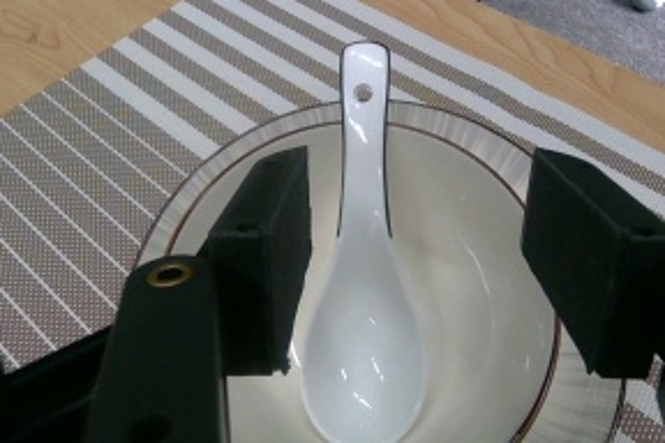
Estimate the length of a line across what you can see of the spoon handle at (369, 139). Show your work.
Physical size ≈ 1.3 cm
Edge pixels: (345, 139), (384, 139)
Apparent size = 384 - 345 = 39 px
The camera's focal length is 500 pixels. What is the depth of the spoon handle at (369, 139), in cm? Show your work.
Depth = focal length · physical size / apparent size = 500 · 1.3 / 39 = 16.7 cm
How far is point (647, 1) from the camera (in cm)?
123.5
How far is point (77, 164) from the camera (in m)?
0.254
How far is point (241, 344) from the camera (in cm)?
7.6
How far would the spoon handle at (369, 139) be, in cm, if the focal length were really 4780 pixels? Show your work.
Depth = focal length · physical size / apparent size = 4780 · 1.3 / 39 = 159.3 cm
